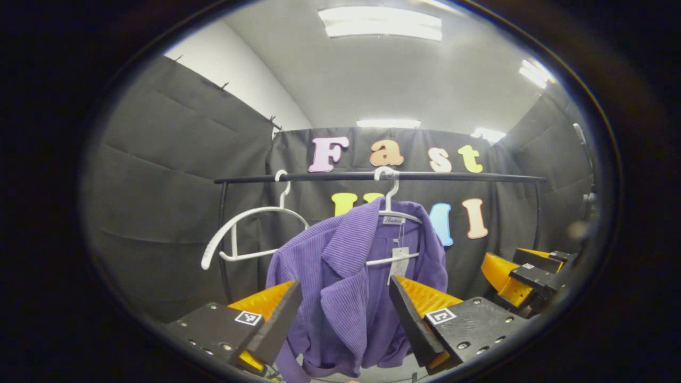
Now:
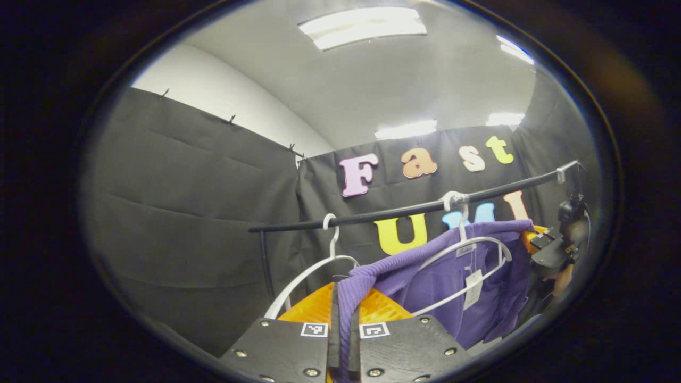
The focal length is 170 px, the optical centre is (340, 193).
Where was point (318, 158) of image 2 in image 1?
[294, 132]
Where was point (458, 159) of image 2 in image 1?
[426, 158]
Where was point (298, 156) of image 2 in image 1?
[275, 128]
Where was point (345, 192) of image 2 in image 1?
[311, 168]
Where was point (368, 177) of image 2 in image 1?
[336, 158]
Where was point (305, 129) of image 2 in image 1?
[290, 105]
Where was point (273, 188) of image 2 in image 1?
[245, 154]
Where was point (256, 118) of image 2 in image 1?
[246, 87]
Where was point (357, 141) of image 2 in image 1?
[335, 124]
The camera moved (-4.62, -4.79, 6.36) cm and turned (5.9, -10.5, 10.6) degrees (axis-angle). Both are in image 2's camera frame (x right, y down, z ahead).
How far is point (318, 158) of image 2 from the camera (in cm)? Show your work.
Match in image 1: (294, 132)
Lens distortion: too large to triangulate
Estimated depth ≈ 134.2 cm
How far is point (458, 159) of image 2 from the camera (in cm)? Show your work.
Match in image 1: (426, 158)
Lens distortion: too large to triangulate
Estimated depth ≈ 93.5 cm
